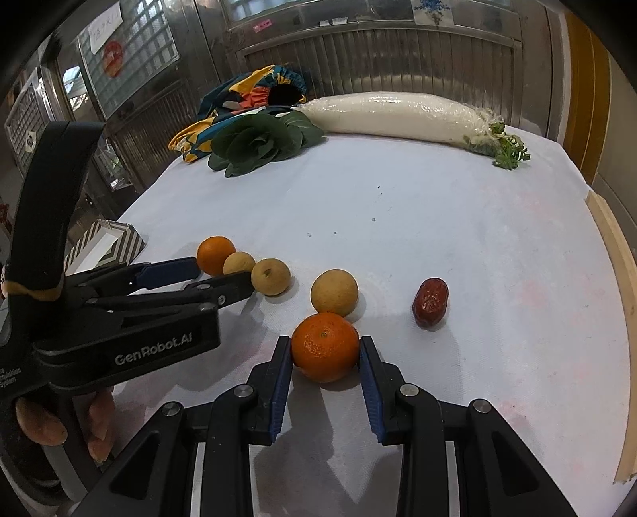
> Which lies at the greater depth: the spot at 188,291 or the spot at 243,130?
the spot at 243,130
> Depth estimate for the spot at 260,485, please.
approx. 9.1cm
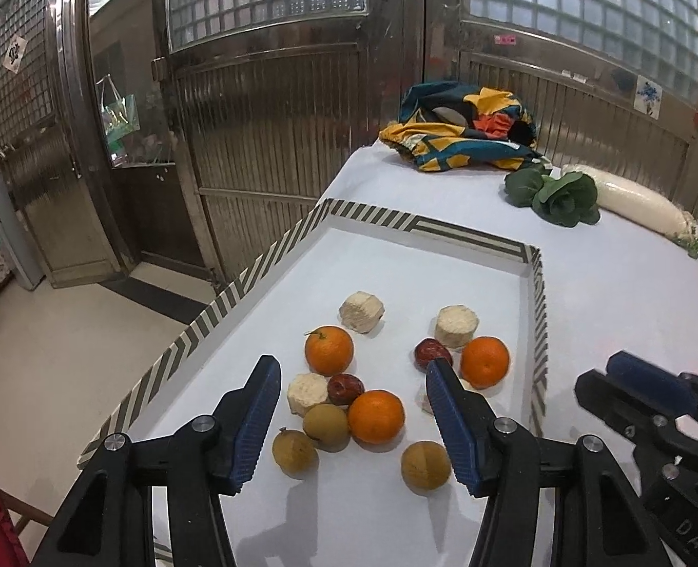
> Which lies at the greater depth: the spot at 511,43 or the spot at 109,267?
the spot at 109,267
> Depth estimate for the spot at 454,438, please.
approx. 8.3cm
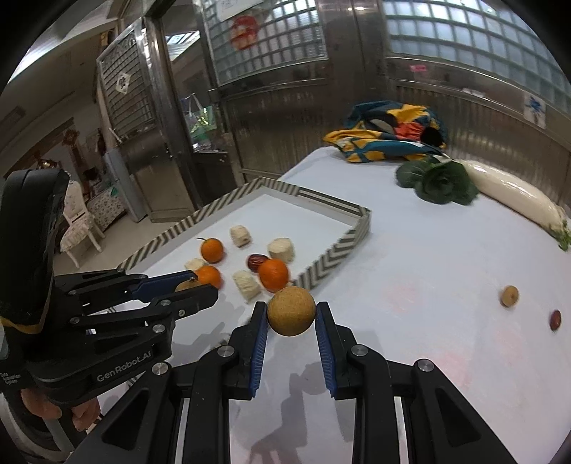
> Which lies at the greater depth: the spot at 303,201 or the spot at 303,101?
the spot at 303,101
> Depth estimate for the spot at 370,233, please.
approx. 28.2cm
